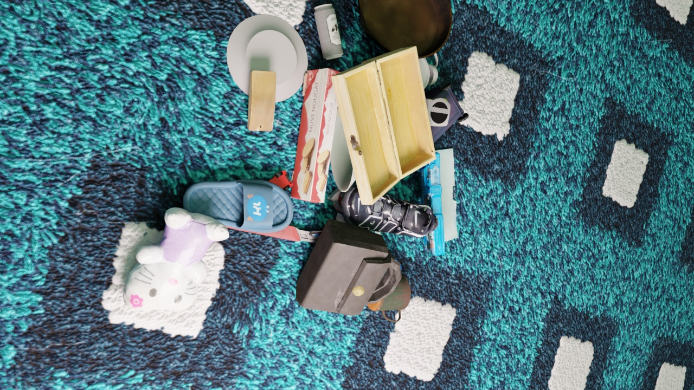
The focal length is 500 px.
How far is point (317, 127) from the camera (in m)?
1.011
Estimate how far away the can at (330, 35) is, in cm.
104.1
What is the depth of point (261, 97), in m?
0.957
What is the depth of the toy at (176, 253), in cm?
89.6
